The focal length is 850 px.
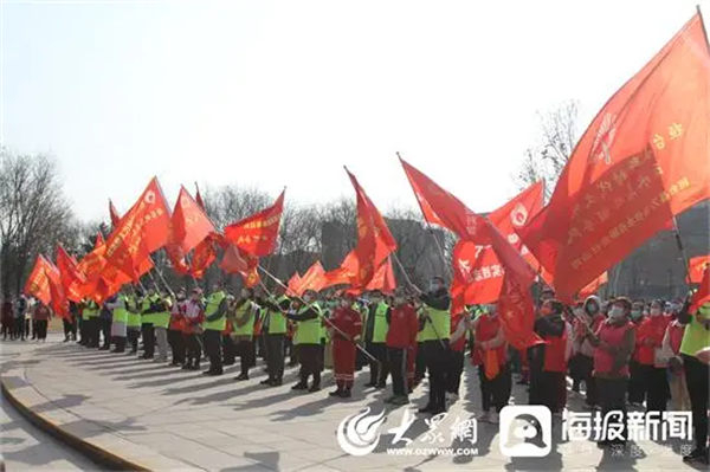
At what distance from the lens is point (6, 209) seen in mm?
62156

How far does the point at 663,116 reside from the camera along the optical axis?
29.1ft

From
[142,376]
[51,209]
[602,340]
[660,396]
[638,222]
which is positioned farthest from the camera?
[51,209]

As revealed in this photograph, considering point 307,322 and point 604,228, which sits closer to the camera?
point 604,228

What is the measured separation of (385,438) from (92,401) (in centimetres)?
536

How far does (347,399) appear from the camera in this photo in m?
15.0

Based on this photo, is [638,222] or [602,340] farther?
[602,340]

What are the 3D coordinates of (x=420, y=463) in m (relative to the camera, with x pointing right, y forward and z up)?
(0.71, 9.27, -2.47)

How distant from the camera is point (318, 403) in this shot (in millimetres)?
14211

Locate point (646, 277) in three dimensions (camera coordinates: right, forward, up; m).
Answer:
(24.35, 71.12, -3.46)

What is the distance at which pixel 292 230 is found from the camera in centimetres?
7969

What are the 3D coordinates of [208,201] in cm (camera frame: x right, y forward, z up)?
(-1343, 7831, 315)

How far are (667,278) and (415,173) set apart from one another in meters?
62.5

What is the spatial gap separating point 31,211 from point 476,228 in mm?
57262

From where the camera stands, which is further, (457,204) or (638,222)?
(457,204)

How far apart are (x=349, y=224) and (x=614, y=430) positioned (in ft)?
225

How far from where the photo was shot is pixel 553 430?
11906 millimetres

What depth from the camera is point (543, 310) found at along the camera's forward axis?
12.7m

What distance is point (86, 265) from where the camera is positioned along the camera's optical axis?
2334cm

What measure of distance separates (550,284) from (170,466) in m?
4.76

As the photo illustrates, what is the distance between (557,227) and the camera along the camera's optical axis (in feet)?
29.5

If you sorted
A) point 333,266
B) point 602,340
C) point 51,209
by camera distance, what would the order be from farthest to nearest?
point 333,266, point 51,209, point 602,340

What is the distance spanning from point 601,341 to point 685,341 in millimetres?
957
